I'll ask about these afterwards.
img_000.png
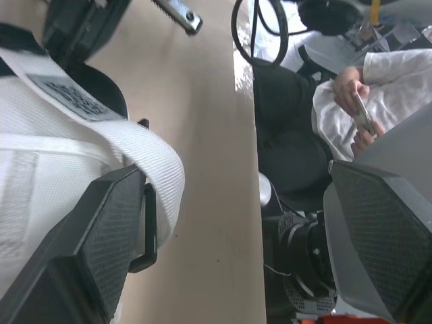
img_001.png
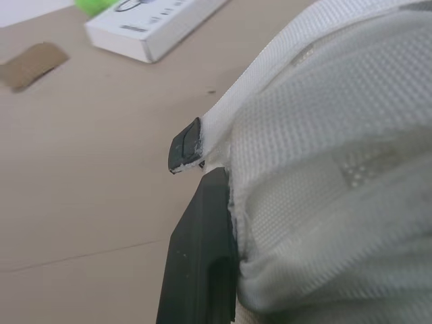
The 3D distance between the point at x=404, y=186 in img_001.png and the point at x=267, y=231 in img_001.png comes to 3.4 cm.
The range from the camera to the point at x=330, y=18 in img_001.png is 7.4 cm.
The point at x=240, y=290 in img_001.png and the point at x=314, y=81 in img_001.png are 5.3 cm apart.
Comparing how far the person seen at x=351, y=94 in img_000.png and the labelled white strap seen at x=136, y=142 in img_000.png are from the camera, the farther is the person.
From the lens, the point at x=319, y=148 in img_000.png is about 83.4 cm away.
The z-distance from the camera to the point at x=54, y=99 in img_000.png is 9.8 cm.
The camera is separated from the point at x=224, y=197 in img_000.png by 22.0 cm.
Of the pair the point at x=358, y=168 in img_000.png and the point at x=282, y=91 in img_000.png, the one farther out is the point at x=282, y=91 in img_000.png.
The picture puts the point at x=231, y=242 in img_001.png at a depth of 6.1 cm.
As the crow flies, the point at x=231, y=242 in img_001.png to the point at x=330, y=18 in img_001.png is 6.6 cm.
